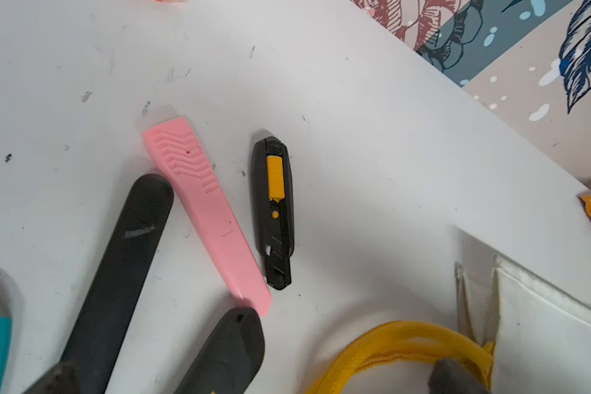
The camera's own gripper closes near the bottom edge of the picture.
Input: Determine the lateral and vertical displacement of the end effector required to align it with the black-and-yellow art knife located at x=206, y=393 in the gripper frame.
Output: left 0.024 m, down 0.106 m
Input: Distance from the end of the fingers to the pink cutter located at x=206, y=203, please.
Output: about 0.160 m
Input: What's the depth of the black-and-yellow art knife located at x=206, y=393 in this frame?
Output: about 0.202 m
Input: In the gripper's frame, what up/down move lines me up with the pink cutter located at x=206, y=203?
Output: down 0.043 m
